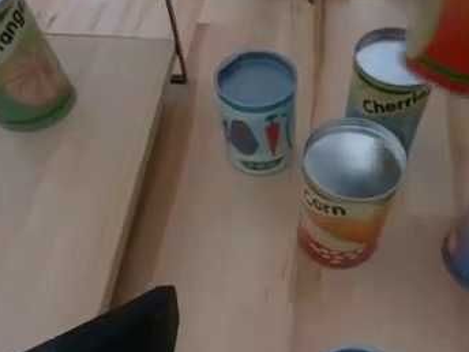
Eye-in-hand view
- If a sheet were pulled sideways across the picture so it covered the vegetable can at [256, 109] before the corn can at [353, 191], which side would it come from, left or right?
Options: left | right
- left
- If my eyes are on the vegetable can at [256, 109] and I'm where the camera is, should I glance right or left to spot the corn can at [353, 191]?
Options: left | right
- right
